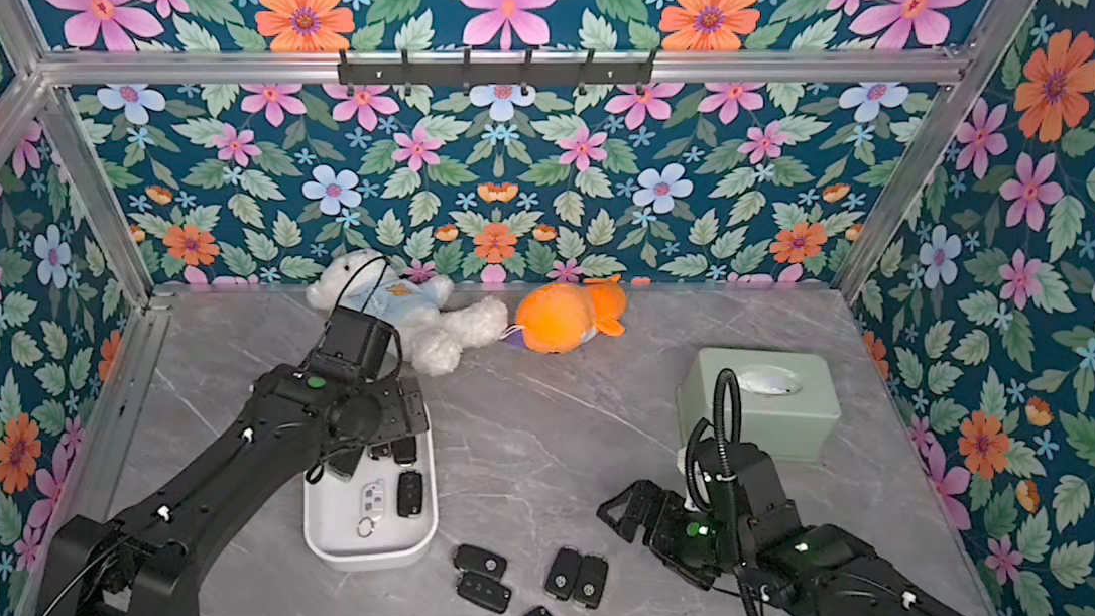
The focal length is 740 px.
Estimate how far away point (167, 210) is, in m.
1.14
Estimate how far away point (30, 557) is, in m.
0.97
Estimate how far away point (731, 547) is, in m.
0.68
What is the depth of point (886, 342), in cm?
116.3
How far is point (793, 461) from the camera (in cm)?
101.6
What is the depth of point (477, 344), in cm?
109.1
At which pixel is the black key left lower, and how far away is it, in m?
(486, 592), 0.887 m
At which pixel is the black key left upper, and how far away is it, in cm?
(466, 557), 92.1 cm
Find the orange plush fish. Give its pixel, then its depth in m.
(550, 317), 1.087 m
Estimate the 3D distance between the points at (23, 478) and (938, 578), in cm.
117.5
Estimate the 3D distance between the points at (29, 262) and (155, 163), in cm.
22.4
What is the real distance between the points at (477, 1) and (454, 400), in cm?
53.1
